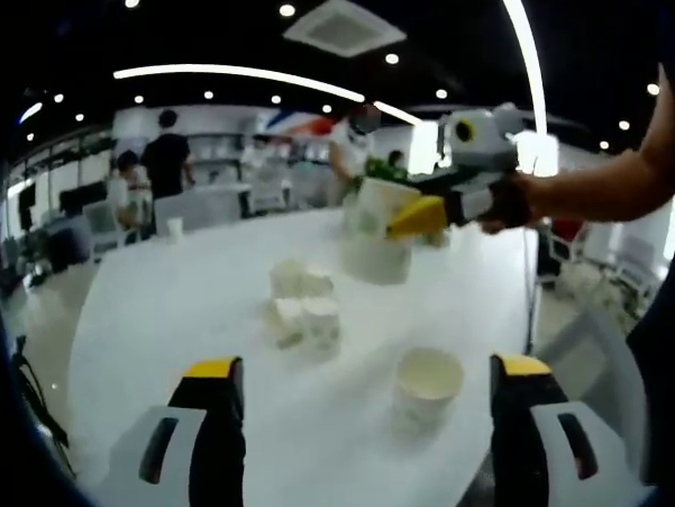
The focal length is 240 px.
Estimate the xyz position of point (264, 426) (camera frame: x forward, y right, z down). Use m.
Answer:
(0.217, -0.090, 0.200)

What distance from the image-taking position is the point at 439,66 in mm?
2891

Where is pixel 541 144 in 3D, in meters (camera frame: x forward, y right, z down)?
(3.455, 4.480, -2.489)

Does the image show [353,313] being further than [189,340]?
Yes

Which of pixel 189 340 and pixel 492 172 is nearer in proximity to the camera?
pixel 492 172

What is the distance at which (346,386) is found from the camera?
28.7 centimetres

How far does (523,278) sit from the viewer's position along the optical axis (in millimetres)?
606

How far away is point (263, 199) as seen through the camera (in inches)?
125.11

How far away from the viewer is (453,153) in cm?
24.3

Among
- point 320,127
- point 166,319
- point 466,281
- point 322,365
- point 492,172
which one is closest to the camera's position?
point 492,172

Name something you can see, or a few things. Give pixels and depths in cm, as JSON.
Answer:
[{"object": "white table", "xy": [179, 317], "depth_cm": 39.3}, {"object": "single cup", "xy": [174, 228], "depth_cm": 83.6}]

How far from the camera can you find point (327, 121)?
21.686 ft

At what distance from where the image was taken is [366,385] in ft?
0.946

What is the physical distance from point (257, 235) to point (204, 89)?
5.460m

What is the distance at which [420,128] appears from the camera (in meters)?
5.628

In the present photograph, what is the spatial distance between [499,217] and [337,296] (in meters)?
0.368

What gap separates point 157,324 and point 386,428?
43.9 cm

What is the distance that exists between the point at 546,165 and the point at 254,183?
582.0cm
